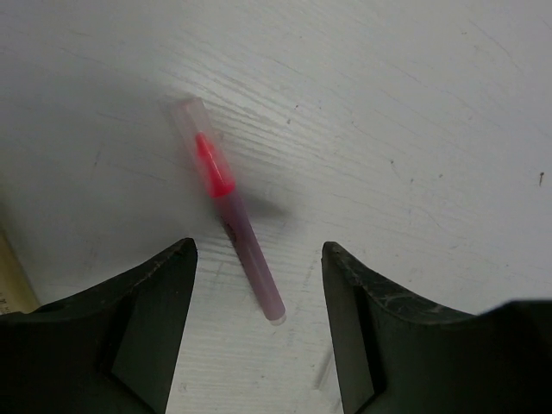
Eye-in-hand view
Which sits further from the lens, the surface at [19, 28] or the surface at [55, 199]?
Looking at the surface at [55, 199] and the surface at [19, 28], the one further back is the surface at [55, 199].

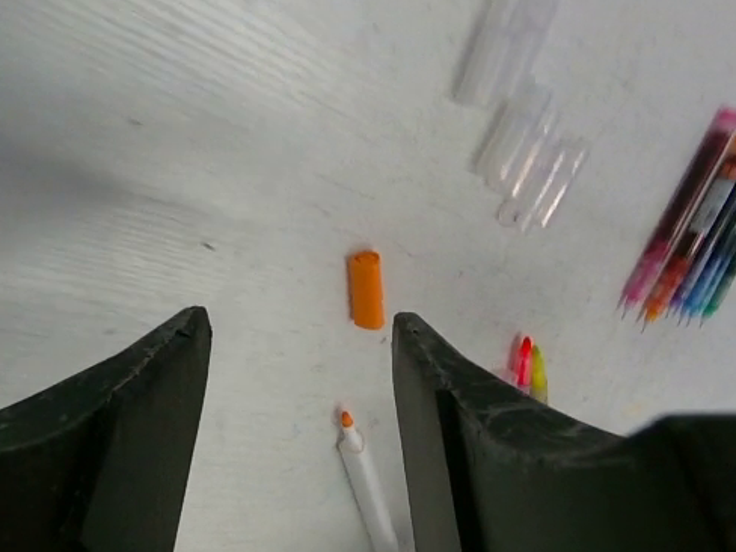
Which sits further from the lens, the surface at [625, 56] or the surface at [352, 95]?
Looking at the surface at [352, 95] and the surface at [625, 56], the one further back is the surface at [625, 56].

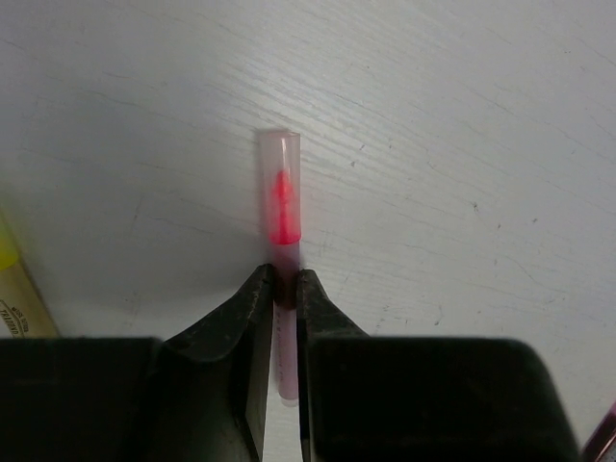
Which sits further from the lens, the surface at [436, 186] or the surface at [323, 79]?
Looking at the surface at [323, 79] and the surface at [436, 186], the one further back is the surface at [436, 186].

